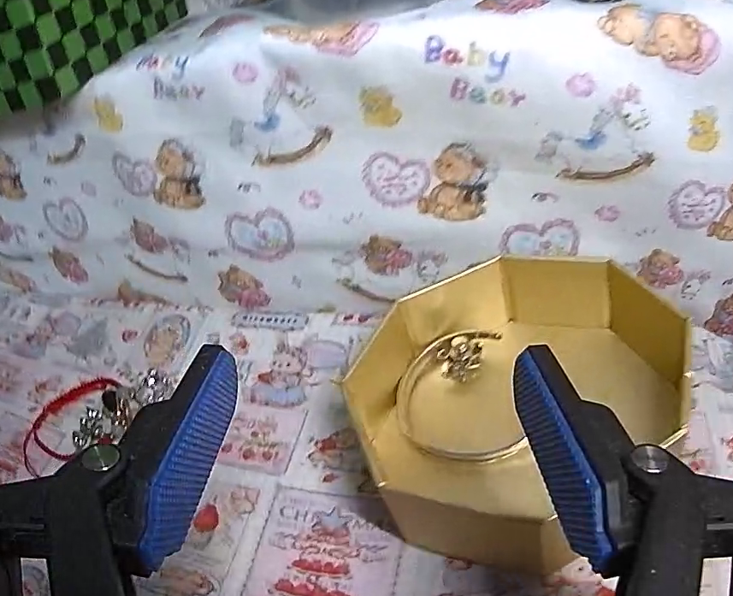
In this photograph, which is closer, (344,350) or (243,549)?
(243,549)

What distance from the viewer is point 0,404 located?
9.78 inches

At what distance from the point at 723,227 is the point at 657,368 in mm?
71

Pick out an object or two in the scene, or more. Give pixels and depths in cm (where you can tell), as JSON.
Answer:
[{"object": "gold octagonal box", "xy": [547, 325], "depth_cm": 23.3}, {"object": "gold bangle", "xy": [445, 439]}, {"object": "bracelet", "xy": [59, 415]}, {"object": "small silver charm", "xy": [460, 360], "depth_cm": 22.4}]

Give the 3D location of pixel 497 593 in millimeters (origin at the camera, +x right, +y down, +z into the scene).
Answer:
(41, 99, 150)

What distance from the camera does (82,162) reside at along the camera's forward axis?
0.797ft

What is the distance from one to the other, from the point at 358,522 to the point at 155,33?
0.885 feet

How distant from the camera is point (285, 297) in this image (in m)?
0.279

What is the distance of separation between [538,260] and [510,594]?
135mm

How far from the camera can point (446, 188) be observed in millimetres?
216

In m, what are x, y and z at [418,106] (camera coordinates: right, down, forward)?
(0.020, -0.073, 0.190)

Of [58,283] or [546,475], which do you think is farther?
[58,283]

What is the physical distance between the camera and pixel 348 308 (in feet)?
0.899

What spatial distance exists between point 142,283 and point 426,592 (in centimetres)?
23.7

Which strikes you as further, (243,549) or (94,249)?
(94,249)

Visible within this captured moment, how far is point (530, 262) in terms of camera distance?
0.216 m

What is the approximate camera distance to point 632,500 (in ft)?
0.231

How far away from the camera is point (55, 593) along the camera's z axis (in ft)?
0.165
